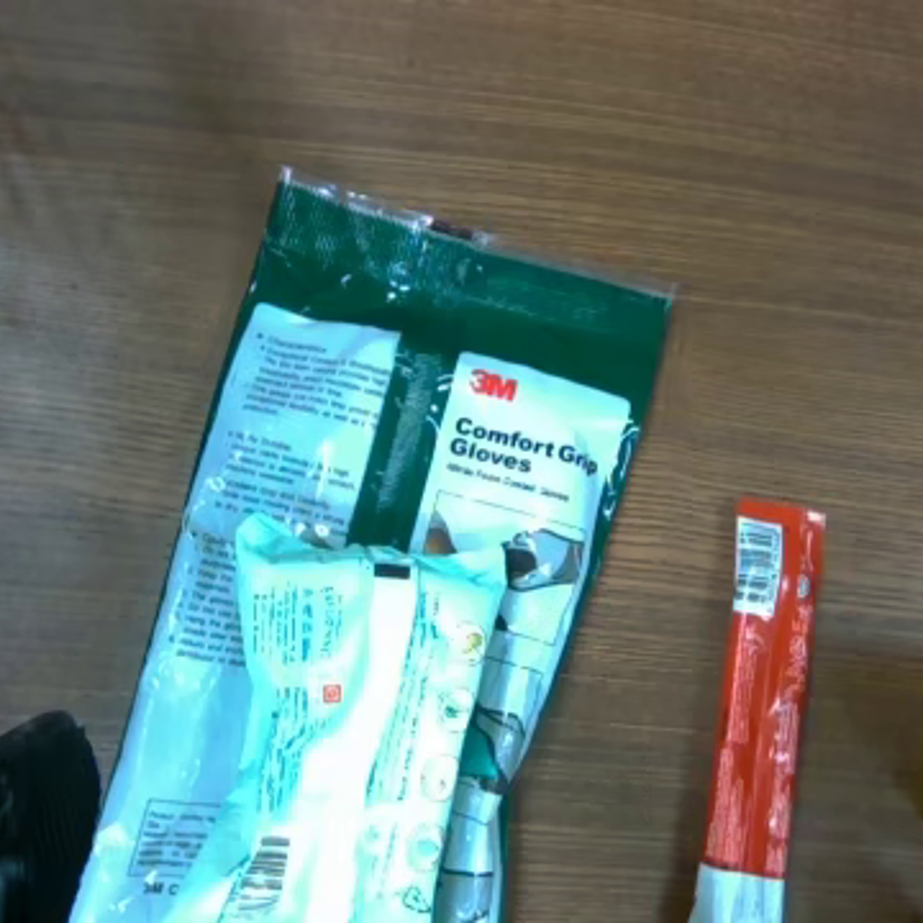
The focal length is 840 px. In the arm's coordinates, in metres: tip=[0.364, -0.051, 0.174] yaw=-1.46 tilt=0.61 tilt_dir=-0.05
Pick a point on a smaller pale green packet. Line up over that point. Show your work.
Smaller pale green packet: at (365, 616)
Where the gripper would land: (470, 651)
Offset right in the picture ≈ -0.030 m
Offset up in the picture ≈ 0.009 m
Picture right, in the arm's axes = (cos(yaw), sin(yaw)) = (cos(-1.46), sin(-1.46)) = (0.111, -0.994)
Picture up, in the arm's axes = (-sin(yaw), cos(yaw)) = (0.994, 0.111)
Move = offset right × picture right + offset up × picture up = -0.030 × (0.111, -0.994) + 0.009 × (0.994, 0.111) = (0.006, 0.031) m
Goal = tip + move = (0.364, -0.051) + (0.006, 0.031) = (0.370, -0.020) m
Distance to move = √(0.006² + 0.031²) = 0.032 m
Lined up to begin with (within 0.02 m)? 0.032 ≥ 0.02, so no
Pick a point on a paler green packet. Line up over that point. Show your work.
Paler green packet: at (434, 393)
Where the gripper would land: (470, 651)
Offset right in the picture ≈ -0.013 m
Offset up in the picture ≈ 0.081 m
Picture right, in the arm's axes = (cos(yaw), sin(yaw)) = (cos(-1.46), sin(-1.46)) = (0.111, -0.994)
Picture up, in the arm's axes = (-sin(yaw), cos(yaw)) = (0.994, 0.111)
Move = offset right × picture right + offset up × picture up = -0.013 × (0.111, -0.994) + 0.081 × (0.994, 0.111) = (0.079, 0.022) m
Goal = tip + move = (0.364, -0.051) + (0.079, 0.022) = (0.443, -0.029) m
Distance to move = √(0.079² + 0.022²) = 0.082 m
Lined up to begin with (within 0.02 m)? 0.082 ≥ 0.02, so no
